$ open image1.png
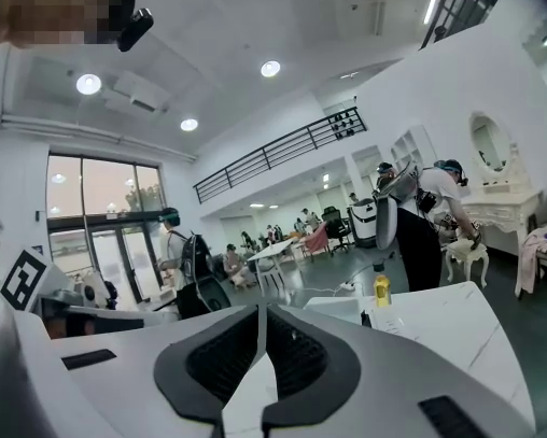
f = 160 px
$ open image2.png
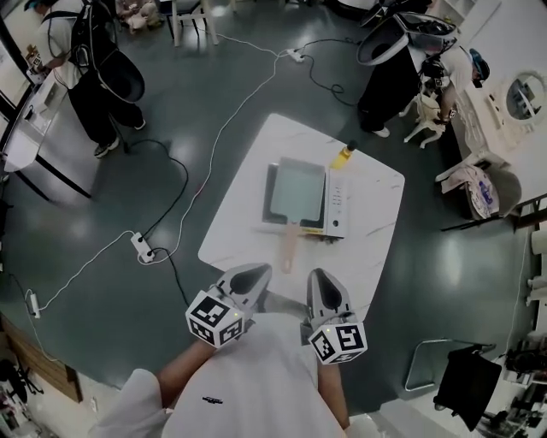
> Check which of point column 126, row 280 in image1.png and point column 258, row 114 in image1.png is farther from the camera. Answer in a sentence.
That's point column 258, row 114 in image1.png.
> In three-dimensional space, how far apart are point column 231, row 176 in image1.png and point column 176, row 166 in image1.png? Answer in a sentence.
They're about 203 centimeters apart.
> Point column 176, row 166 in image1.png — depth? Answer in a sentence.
That's 494 centimeters.
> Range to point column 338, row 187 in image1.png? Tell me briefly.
520 centimeters, roughly.
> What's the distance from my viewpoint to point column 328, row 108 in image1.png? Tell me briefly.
Somewhere near 421 centimeters.
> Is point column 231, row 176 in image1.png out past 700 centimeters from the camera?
no
